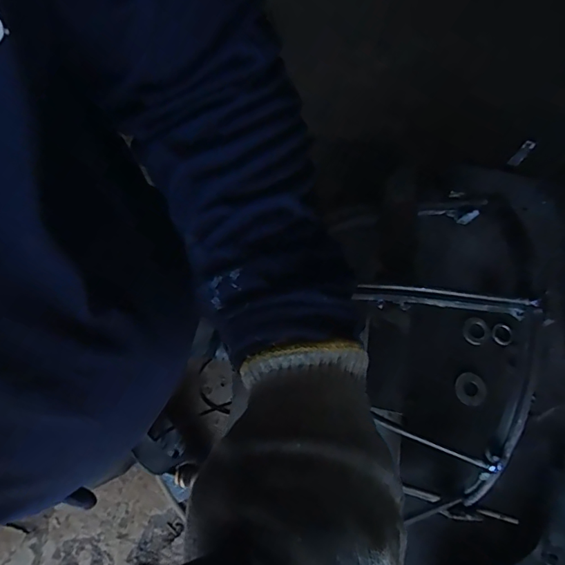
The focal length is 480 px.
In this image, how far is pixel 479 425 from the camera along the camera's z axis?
39.0 centimetres

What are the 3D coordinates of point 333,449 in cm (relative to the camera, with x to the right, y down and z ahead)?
(2.2, 7.3, 21.0)

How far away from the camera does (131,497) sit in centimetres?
113.2

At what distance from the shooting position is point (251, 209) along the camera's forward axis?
247mm

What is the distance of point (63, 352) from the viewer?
23.1 centimetres

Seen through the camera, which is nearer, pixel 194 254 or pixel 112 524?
pixel 194 254

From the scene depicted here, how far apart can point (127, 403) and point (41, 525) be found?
41.73 inches

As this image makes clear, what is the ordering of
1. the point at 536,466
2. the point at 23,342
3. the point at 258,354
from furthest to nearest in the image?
the point at 536,466, the point at 258,354, the point at 23,342

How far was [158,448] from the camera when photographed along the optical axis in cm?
46.3

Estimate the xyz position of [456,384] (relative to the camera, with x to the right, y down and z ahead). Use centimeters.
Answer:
(14.7, 8.6, 40.5)

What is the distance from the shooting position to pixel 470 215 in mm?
415

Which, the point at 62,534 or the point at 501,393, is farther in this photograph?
the point at 62,534

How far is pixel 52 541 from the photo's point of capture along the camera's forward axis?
110.0cm

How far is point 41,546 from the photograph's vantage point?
1.09 metres

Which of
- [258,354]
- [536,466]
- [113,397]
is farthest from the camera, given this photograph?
[536,466]

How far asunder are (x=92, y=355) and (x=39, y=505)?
10.7 cm

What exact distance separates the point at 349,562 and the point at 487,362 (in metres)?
0.27

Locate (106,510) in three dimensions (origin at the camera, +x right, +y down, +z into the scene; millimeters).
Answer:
(-413, 535, 1123)

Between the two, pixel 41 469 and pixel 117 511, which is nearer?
pixel 41 469

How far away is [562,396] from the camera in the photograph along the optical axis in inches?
16.18

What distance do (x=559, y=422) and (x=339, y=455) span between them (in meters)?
0.29

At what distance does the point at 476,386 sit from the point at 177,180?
302mm
